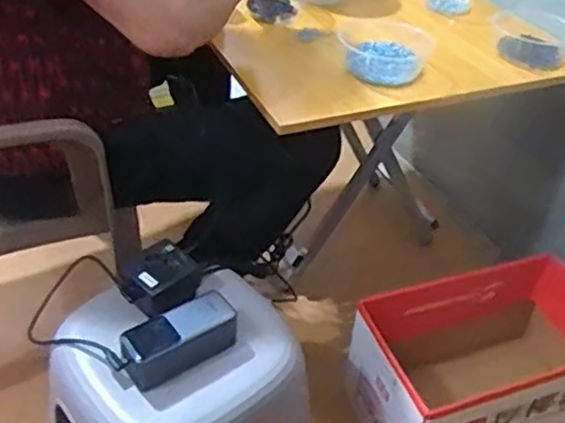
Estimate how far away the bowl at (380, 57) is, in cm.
101.6
